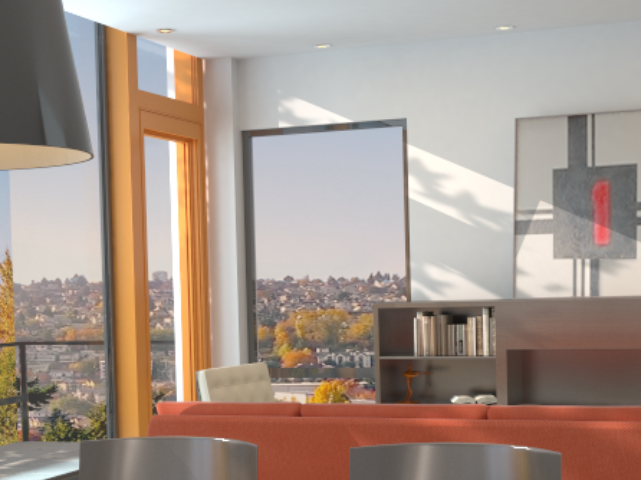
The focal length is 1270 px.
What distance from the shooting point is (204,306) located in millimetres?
10216

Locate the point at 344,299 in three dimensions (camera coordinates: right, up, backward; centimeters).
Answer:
(19, -48, -1017)

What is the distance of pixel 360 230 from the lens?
33.3 feet

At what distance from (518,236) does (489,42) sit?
5.00ft

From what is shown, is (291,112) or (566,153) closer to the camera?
(566,153)

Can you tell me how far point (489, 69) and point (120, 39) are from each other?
109 inches

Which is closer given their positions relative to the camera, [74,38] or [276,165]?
[74,38]

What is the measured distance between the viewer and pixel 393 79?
32.8 ft

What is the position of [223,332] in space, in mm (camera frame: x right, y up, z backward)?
(-788, -753, -10301)

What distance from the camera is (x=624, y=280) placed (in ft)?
29.5

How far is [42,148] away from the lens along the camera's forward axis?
2.70m

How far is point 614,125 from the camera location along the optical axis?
9.25m

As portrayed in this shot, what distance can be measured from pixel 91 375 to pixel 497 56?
12.6 feet

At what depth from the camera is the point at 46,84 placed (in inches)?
92.0

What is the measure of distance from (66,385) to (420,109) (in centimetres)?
345

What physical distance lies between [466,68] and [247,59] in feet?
5.94

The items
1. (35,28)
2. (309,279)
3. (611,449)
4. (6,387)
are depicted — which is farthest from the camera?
(309,279)

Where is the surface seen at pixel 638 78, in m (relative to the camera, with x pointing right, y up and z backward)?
(2.29, 1.16, -9.35)

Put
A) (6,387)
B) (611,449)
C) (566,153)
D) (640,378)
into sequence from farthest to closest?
(566,153) → (640,378) → (6,387) → (611,449)

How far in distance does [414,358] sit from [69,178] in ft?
9.03

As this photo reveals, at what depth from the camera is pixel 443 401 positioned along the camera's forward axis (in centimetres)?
949

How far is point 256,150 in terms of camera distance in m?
10.5

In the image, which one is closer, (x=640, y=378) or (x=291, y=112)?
(x=640, y=378)
